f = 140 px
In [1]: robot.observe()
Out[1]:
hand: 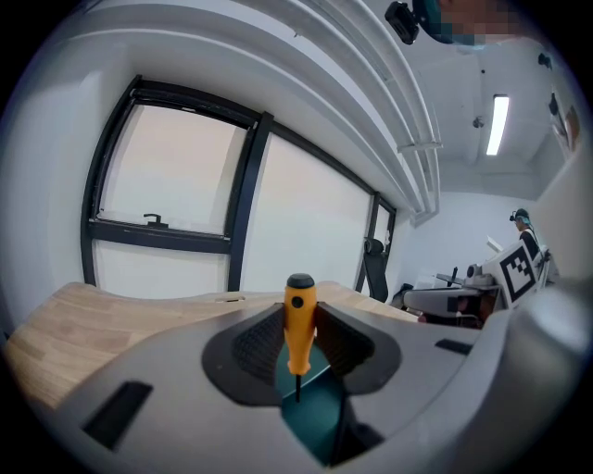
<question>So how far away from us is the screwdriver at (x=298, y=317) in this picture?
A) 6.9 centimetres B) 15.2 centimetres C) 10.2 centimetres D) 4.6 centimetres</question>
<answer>C</answer>
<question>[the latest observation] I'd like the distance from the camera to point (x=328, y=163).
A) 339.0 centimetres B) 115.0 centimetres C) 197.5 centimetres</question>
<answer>B</answer>
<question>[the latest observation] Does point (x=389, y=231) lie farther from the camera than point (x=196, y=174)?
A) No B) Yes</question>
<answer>B</answer>
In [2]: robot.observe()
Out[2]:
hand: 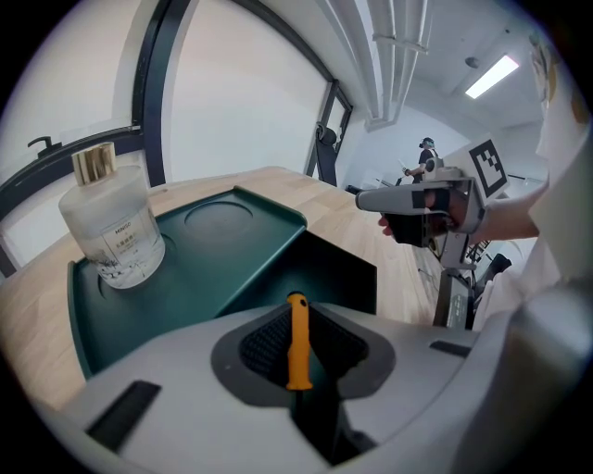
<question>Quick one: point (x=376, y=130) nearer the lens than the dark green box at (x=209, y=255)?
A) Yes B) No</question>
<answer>B</answer>
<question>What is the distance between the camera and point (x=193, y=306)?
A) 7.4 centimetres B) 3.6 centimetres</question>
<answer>A</answer>
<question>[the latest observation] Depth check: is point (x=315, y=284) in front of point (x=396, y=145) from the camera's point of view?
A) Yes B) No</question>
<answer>A</answer>
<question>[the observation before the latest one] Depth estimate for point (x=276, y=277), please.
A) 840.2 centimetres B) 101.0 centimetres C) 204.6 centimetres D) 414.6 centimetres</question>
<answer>B</answer>
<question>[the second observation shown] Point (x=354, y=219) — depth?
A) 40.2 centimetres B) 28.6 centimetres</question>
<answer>A</answer>
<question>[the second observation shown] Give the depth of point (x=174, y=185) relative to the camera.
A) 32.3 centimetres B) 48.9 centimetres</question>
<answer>A</answer>
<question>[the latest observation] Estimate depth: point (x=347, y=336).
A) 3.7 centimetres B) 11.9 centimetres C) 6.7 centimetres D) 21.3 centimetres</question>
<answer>C</answer>
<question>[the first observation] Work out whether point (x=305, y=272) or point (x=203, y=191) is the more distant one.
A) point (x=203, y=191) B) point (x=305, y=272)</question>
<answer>B</answer>
